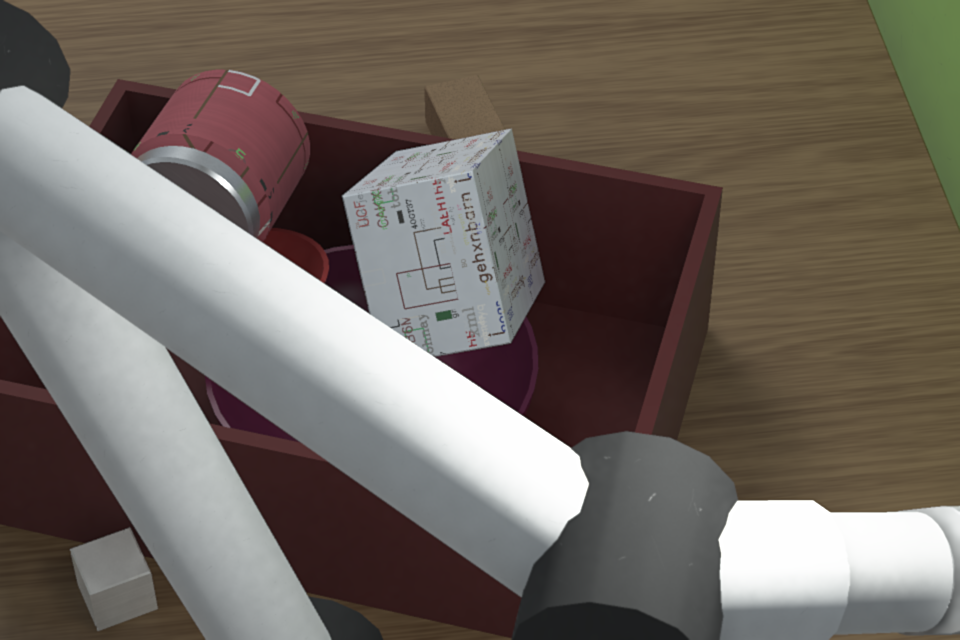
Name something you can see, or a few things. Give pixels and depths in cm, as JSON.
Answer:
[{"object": "jar", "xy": [230, 147], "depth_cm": 121.0}]

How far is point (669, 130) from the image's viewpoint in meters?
1.483

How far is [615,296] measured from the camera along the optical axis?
4.403 ft

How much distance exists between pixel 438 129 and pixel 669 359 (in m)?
0.345

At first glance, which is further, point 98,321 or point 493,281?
point 493,281

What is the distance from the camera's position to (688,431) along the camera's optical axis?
1294mm

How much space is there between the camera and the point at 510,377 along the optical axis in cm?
128.2

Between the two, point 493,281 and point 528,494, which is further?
point 493,281

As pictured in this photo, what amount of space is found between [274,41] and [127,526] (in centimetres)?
46.5

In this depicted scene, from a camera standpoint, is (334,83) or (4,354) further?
(334,83)

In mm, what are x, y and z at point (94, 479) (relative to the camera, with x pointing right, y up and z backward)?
(-212, -88, -1190)

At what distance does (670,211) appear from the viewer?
1.279m

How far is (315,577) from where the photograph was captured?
1200 millimetres

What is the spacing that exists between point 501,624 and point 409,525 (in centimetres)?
8.7

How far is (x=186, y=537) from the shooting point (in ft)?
3.079

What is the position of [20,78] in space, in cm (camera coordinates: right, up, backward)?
(-17.1, 9.0, -80.3)

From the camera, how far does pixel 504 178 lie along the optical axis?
1.216 meters

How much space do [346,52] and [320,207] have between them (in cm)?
22.1
